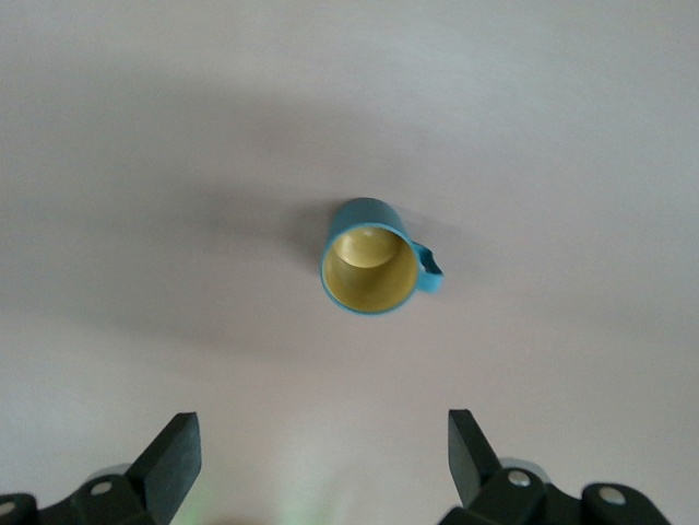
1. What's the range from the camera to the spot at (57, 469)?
55.7 centimeters.
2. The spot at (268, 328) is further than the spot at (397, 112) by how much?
8.7 centimeters.
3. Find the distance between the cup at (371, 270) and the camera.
43.6 centimeters.
